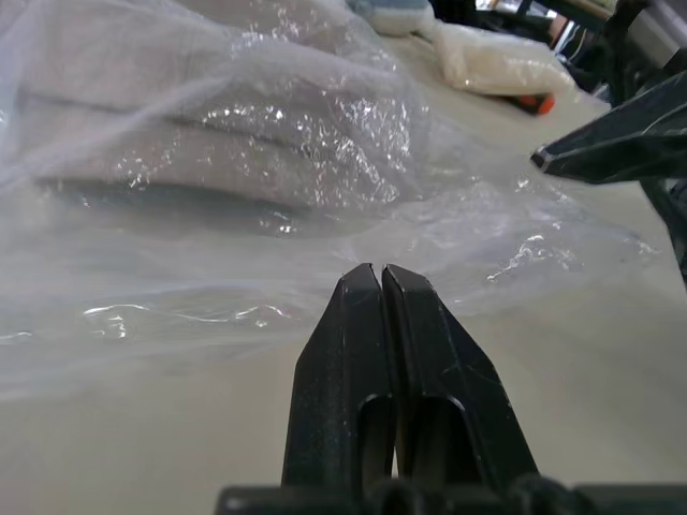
### Okay, the spot at (246, 215) versus the spot at (348, 323): which one's closer to the camera?
The nearer one is the spot at (348, 323).

### Estimate the true distance between the spot at (246, 215) and the cap located at (204, 129). Round it.
That's roughly 0.04m.

### For my depth test, please say which of the spot at (49, 94) and the spot at (512, 69) is the farther object.
The more distant is the spot at (512, 69).

### From this vantage point, how far off is the cap located at (204, 129)? Round it.
The camera is 0.16m from the cap located at (204, 129).

### Roughly how far is the spot at (497, 70) from the spot at (546, 74) in the actual scene? Round it.
Straight line: 0.05m.

### The spot at (497, 70) is less than 0.3m from camera, true? Write 1 for yes and 0 for no.
0

### Please determine how far apart the spot at (512, 69) and the spot at (348, 323) are. Round it.
About 0.41m.

